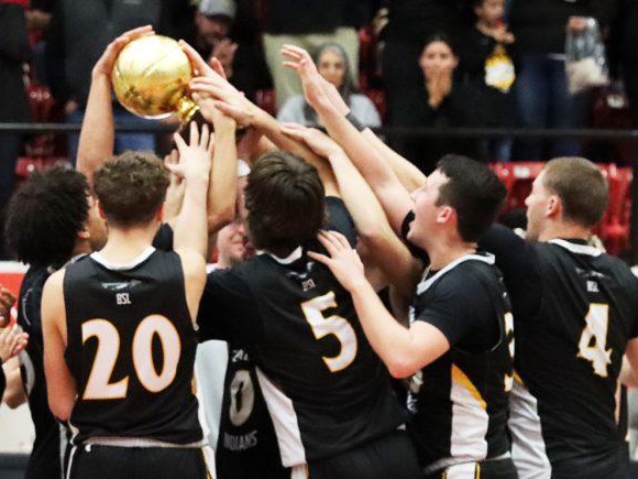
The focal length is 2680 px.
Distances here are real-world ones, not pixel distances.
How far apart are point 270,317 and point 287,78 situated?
27.6ft

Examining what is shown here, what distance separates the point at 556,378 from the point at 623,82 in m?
9.08

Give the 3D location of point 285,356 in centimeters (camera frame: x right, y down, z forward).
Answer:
(-11, 37, 855)

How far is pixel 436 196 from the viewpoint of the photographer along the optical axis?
8805mm

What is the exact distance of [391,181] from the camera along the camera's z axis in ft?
30.9

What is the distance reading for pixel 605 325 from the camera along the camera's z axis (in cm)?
962

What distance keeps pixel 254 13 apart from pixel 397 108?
1.52m

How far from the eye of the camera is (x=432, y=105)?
16298 mm

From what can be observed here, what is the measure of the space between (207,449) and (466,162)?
129 cm

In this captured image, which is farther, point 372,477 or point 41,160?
point 41,160

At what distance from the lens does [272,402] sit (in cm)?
859

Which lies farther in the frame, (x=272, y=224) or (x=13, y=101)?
(x=13, y=101)

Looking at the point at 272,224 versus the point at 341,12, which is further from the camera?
the point at 341,12

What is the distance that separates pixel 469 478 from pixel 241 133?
4.89 feet

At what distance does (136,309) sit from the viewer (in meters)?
8.22

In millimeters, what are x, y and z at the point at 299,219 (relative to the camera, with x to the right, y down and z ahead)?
(-61, -62, 8437)

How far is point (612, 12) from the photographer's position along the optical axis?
711 inches

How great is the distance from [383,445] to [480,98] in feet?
26.2

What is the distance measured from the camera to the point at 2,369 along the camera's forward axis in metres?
8.98

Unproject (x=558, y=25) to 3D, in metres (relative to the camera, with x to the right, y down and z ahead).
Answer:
(1.52, -1.36, 17.03)

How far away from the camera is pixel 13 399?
10022mm
